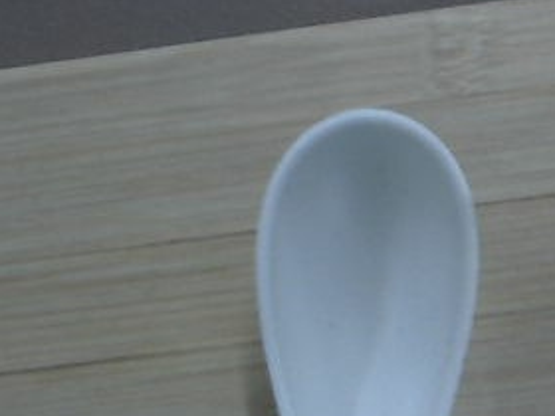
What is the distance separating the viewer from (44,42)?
0.21 meters

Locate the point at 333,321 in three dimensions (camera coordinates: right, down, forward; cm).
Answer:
(1.0, 2.0, 16.3)

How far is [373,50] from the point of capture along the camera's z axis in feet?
0.63

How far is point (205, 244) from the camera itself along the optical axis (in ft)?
0.63

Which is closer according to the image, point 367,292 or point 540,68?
point 367,292

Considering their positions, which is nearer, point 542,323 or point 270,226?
point 270,226

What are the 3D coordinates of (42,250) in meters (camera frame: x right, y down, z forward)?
(-0.049, 0.009, 0.195)

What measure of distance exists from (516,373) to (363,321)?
4.4 cm

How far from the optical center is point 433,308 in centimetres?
16.6

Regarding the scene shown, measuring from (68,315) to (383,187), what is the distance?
0.239ft

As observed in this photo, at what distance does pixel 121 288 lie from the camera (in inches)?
7.64

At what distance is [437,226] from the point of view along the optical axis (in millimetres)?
169

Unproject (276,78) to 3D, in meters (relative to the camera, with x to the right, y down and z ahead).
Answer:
(0.000, -0.027, 0.192)

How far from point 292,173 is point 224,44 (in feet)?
0.13

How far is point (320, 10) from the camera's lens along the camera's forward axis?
0.21 m

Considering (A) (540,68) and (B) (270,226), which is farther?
(A) (540,68)

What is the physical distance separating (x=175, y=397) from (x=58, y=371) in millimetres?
25

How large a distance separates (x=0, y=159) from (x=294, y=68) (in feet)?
0.21

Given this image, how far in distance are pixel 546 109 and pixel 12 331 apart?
4.74 inches

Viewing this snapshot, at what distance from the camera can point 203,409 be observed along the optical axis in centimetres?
19.3

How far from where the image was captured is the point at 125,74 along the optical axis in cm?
19.4
